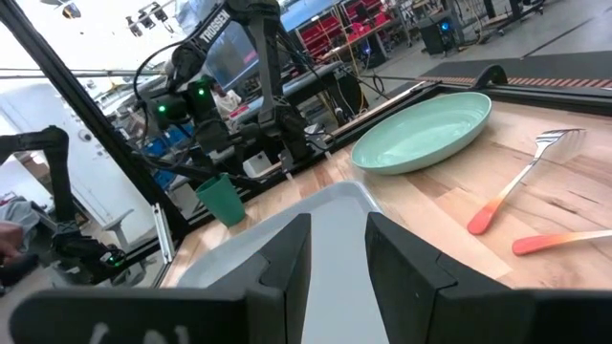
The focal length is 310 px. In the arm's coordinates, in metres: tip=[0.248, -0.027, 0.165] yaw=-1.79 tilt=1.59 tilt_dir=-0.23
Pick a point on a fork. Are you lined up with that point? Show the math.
Fork: at (549, 137)
Where the gripper would land, going straight down: below the picture
Offset right in the picture ≈ 0.242 m
Offset up in the picture ≈ 0.287 m
Picture right, in the arm's axes = (cos(yaw), sin(yaw)) = (cos(-1.79), sin(-1.79)) = (-0.217, -0.976)
Picture up, in the arm's axes = (-sin(yaw), cos(yaw)) = (0.976, -0.217)
Move = offset right × picture right + offset up × picture up = 0.242 × (-0.217, -0.976) + 0.287 × (0.976, -0.217) = (0.228, -0.298) m
Goal = tip + move = (0.248, -0.027) + (0.228, -0.298) = (0.476, -0.325) m
Distance to move = √(0.228² + (-0.298)²) = 0.375 m
Lined up (within 0.02 m)? 0.375 ≥ 0.02, so no
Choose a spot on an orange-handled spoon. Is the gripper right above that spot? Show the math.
Orange-handled spoon: at (528, 245)
Where the gripper would land, going straight down: below the picture
Offset right in the picture ≈ 0.116 m
Offset up in the picture ≈ 0.144 m
Picture right, in the arm's axes = (cos(yaw), sin(yaw)) = (cos(-1.79), sin(-1.79)) = (-0.217, -0.976)
Picture up, in the arm's axes = (-sin(yaw), cos(yaw)) = (0.976, -0.217)
Move = offset right × picture right + offset up × picture up = 0.116 × (-0.217, -0.976) + 0.144 × (0.976, -0.217) = (0.115, -0.144) m
Goal = tip + move = (0.248, -0.027) + (0.115, -0.144) = (0.363, -0.171) m
Distance to move = √(0.115² + (-0.144)²) = 0.184 m
Lined up (within 0.02 m)? 0.184 ≥ 0.02, so no
